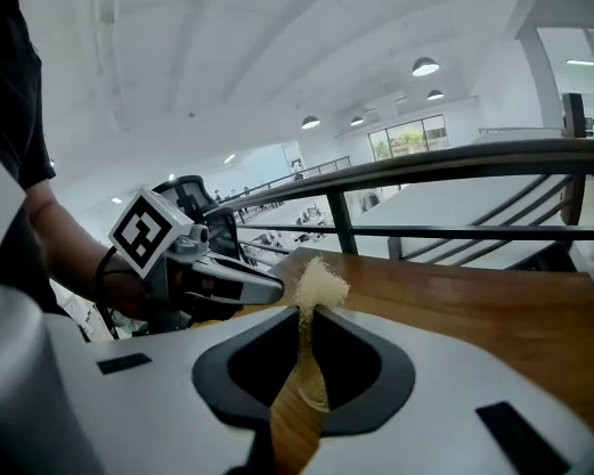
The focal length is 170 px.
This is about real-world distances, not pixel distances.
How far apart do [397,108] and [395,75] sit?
4.540 ft

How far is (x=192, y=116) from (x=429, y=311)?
5.20 meters

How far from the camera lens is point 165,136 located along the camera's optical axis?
311.8 cm

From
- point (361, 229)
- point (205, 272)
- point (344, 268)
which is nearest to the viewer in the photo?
point (205, 272)

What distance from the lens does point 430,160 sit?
0.33 metres

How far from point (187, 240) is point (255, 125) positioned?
546.2 cm

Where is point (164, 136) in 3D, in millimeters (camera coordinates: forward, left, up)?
(3100, 3206, 2329)

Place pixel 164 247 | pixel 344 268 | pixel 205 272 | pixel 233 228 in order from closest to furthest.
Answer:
pixel 164 247
pixel 205 272
pixel 344 268
pixel 233 228

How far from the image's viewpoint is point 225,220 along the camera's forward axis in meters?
0.86

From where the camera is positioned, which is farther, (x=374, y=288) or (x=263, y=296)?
(x=374, y=288)

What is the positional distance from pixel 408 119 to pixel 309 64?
4322 millimetres

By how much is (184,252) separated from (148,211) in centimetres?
5.4

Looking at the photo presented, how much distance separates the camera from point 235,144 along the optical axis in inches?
168.07

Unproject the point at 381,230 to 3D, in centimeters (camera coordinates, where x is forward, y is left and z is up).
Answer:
(56.0, -29.7, 2.1)

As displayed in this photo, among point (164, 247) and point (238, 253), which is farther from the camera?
point (238, 253)

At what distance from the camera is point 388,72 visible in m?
3.35

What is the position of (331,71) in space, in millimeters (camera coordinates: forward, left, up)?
(3353, -881, 4513)

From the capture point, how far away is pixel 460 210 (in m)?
1.31

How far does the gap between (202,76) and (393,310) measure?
14.923ft

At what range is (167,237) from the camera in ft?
0.44

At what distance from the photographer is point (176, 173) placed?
3635 millimetres

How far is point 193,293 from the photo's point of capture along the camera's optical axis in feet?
0.52

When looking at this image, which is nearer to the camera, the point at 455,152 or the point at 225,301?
the point at 225,301
